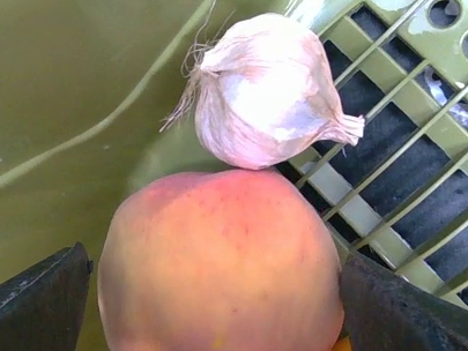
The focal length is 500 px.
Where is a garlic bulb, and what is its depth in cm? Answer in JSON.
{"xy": [264, 89], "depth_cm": 13.8}
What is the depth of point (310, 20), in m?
0.179
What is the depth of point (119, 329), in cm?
14.1
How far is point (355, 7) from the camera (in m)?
0.173
